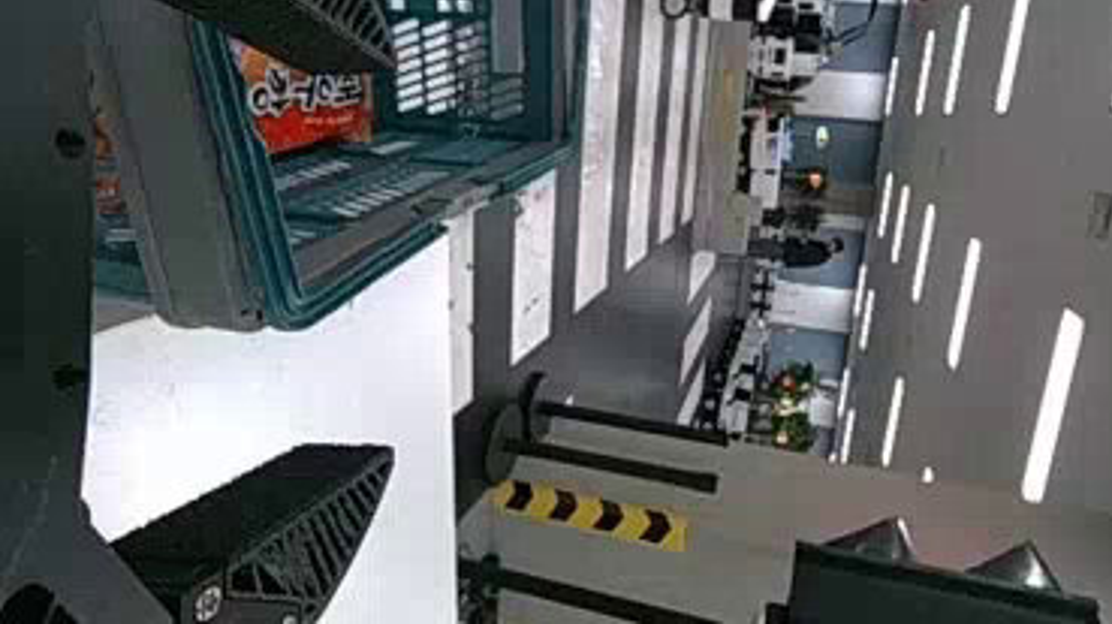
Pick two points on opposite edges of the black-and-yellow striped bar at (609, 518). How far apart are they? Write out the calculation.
Actual span ≈ 78.7 cm
Edge pixels: (495, 494), (686, 535)
Span in pixels = sqrt((686 - 495)^2 + (535 - 494)^2) = 195 px
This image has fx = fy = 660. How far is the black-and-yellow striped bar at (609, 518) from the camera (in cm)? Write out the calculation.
Depth = focal length * actual span / span in pixels = 660 * 78.7 / 195 = 266.4 cm
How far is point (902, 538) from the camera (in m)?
1.81
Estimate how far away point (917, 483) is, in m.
2.93
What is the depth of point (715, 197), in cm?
717.0
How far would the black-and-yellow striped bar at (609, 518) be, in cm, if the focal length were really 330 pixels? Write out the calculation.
Depth = focal length * actual span / span in pixels = 330 * 78.7 / 195 = 133.2 cm
